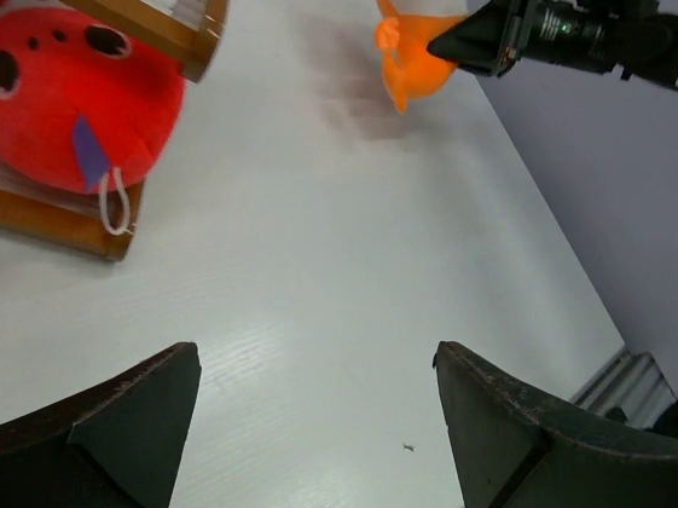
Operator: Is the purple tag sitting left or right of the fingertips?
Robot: left
